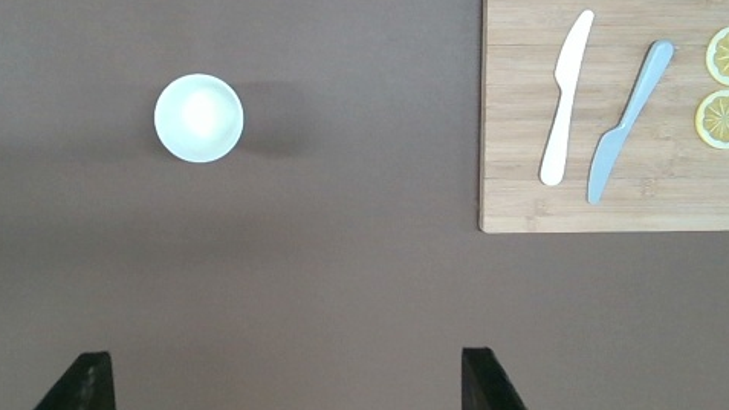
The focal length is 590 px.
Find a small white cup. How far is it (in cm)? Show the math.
Position in the image: (197, 118)
Edge pixels: (155, 117), (242, 117)
Size in the image = 242 - 155 = 87 px
Physical size ≈ 7.5 cm
Distance = focal length × physical size / size in the image = 590 × 7.5 / 87 = 50.9 cm
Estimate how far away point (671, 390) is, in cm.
61.8
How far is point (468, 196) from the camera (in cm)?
59.7
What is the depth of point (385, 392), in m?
0.615
